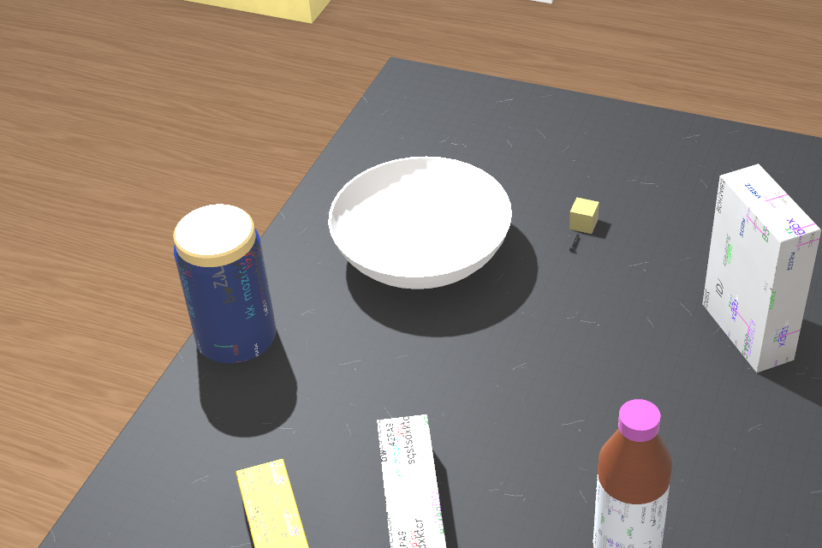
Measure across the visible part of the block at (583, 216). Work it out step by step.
Physical size ≈ 3.4 cm
Edges: (580, 231), (587, 199)
Size in pixels = sqrt((587 - 580)^2 + (231 - 199)^2) = 33 px
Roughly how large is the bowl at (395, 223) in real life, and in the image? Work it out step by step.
Physical size ≈ 18.4 cm
Edges: (328, 223), (509, 223)
Size in pixels = 509 - 328 = 181 px
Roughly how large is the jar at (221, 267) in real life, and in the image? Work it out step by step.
Physical size ≈ 15.5 cm
Edges: (207, 205), (244, 360)
Size in pixels = sqrt((244 - 207)^2 + (360 - 205)^2) = 159 px
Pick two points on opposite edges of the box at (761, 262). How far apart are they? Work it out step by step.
Physical size ≈ 17.8 cm
Edges: (748, 362), (773, 179)
Size in pixels = sqrt((773 - 748)^2 + (362 - 179)^2) = 185 px
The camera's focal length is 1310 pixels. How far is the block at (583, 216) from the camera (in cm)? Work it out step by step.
Distance = focal length * physical size / size in pixels = 1310 * 3.4 / 33 = 135.0 cm
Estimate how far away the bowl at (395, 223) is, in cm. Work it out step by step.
Distance = focal length * physical size / size in pixels = 1310 * 18.4 / 181 = 133.2 cm
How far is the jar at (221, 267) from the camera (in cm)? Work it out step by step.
Distance = focal length * physical size / size in pixels = 1310 * 15.5 / 159 = 127.7 cm
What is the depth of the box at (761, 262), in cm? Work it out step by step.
Distance = focal length * physical size / size in pixels = 1310 * 17.8 / 185 = 126.0 cm
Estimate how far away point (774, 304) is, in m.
1.163
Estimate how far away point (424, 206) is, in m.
1.403
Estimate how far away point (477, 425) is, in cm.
119.7
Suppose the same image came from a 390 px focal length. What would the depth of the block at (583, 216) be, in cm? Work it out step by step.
Distance = focal length * physical size / size in pixels = 390 * 3.4 / 33 = 40.2 cm
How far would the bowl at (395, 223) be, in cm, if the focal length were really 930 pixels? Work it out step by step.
Distance = focal length * physical size / size in pixels = 930 * 18.4 / 181 = 94.5 cm
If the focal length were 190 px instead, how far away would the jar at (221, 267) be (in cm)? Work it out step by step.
Distance = focal length * physical size / size in pixels = 190 * 15.5 / 159 = 18.5 cm
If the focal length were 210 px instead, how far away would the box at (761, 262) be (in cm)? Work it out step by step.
Distance = focal length * physical size / size in pixels = 210 * 17.8 / 185 = 20.2 cm
